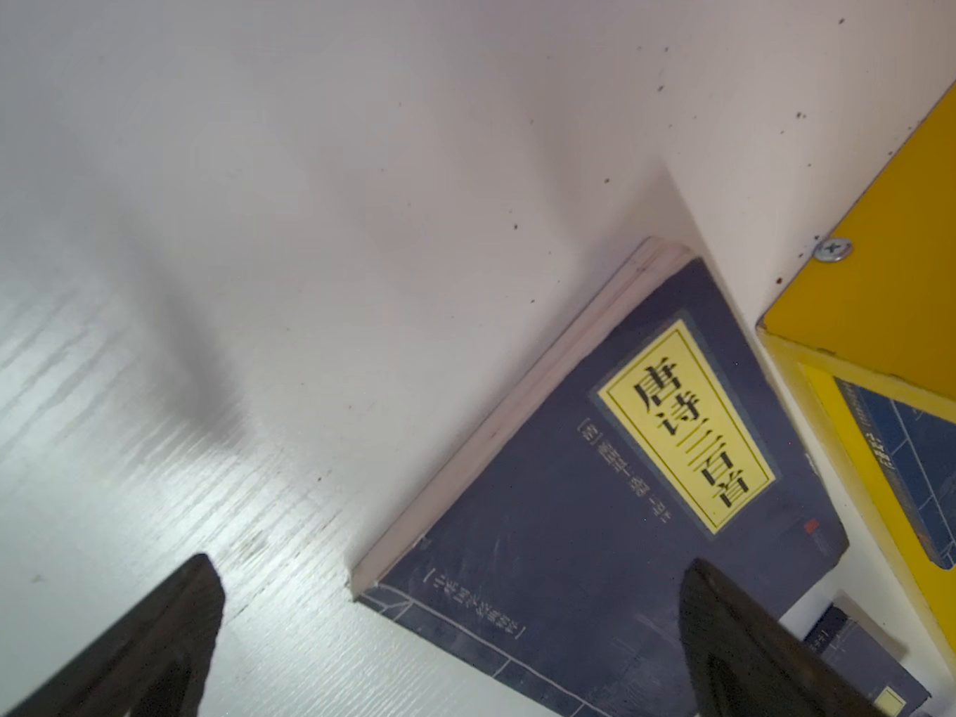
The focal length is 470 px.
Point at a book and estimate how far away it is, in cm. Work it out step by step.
Location: (635, 463)
Edge pixels: (492, 676), (765, 374)
Span in pixels = √((765 - 492)² + (676 - 374)²) = 407 px
Real span ≈ 13.7 cm
Distance from the camera = focal length × real span / span in pixels = 470 × 13.7 / 407 = 15.8 cm
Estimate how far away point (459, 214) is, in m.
0.124
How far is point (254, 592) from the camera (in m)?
0.132
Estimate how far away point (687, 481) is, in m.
0.167
